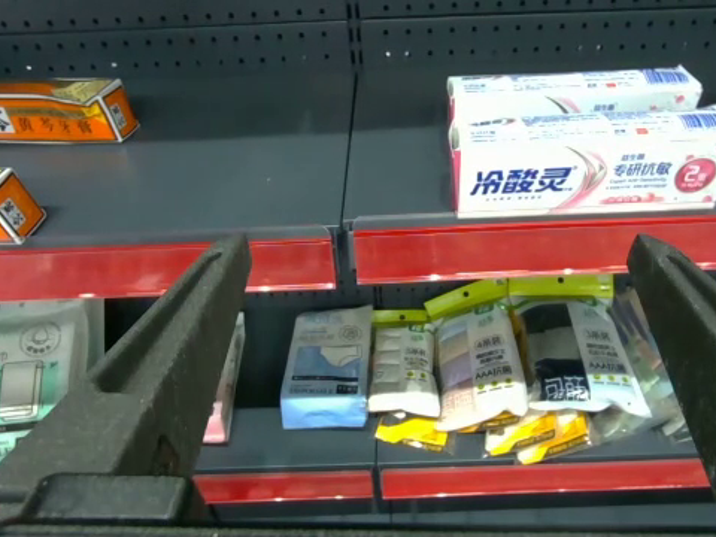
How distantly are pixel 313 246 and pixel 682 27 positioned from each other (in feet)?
1.616

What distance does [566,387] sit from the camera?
620 millimetres

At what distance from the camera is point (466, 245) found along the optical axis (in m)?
0.355

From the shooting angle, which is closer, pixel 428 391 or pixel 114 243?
pixel 114 243

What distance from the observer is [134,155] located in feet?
1.477

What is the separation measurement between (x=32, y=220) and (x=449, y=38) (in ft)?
1.436

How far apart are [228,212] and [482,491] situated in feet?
1.850

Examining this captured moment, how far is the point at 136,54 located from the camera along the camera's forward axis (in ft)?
1.875

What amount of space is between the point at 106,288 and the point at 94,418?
0.321 metres

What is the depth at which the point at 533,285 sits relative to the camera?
70.9 cm

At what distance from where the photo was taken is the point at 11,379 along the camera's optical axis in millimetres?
681

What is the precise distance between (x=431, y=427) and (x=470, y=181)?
17.66 inches

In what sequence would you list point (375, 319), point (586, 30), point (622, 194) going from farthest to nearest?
point (375, 319), point (586, 30), point (622, 194)

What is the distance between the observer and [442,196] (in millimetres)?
369

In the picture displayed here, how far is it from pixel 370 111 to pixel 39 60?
0.378m

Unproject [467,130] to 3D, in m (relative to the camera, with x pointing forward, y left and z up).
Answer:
(0.328, -0.076, 0.095)

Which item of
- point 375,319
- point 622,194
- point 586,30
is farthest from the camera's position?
point 375,319

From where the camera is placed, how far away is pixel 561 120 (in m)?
0.334

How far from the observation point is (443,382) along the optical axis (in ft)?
2.152

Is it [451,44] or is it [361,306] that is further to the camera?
[361,306]

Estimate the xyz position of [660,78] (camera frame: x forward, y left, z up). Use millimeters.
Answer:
(371, -244, 154)

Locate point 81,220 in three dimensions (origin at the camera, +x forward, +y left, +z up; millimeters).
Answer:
(387, 209, 37)

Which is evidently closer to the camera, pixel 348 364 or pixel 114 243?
pixel 114 243
